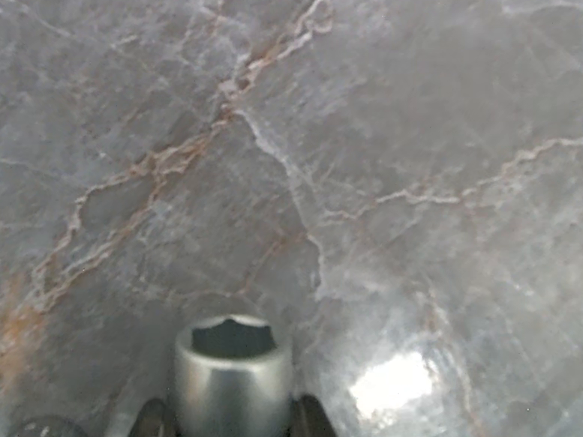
* **pixel column 409, row 377 camera depth:** 4.5 inches
* **the socket at column 233, row 390 camera range:** 3.2 inches
* **pixel column 368, row 171 depth (from camera):** 4.1 inches
